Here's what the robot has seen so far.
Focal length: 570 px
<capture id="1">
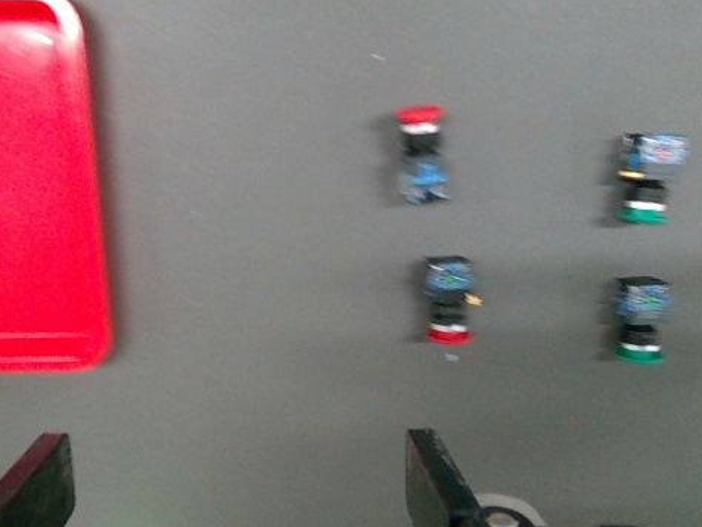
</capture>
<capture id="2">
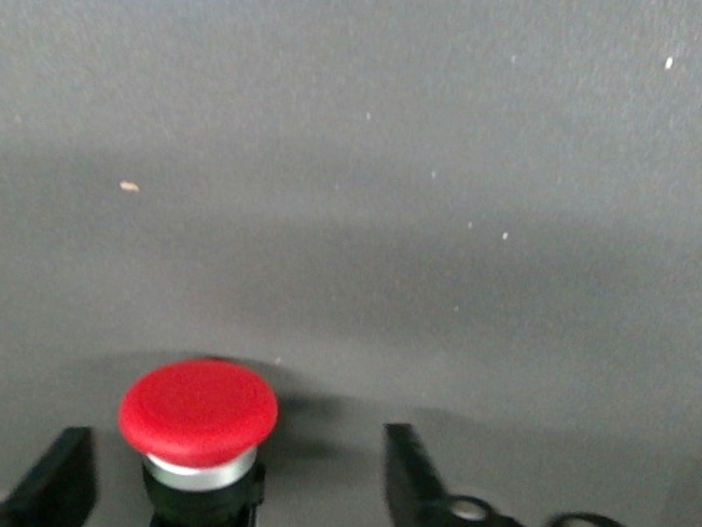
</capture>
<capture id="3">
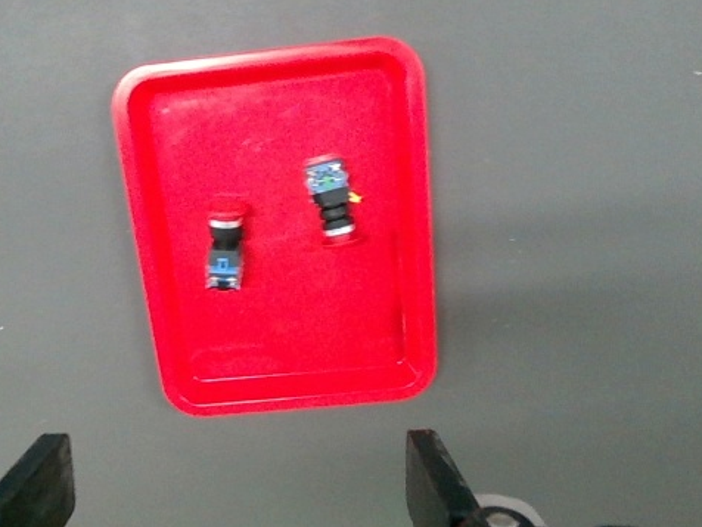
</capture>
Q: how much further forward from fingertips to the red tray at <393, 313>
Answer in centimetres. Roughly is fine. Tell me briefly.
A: Around 39 centimetres forward.
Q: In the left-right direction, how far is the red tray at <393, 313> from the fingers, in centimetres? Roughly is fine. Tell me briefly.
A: Looks like 12 centimetres right.
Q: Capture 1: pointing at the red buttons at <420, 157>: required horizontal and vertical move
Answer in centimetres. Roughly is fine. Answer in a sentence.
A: The move is 13 centimetres right and 11 centimetres up.
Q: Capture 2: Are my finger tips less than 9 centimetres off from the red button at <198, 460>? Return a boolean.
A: True
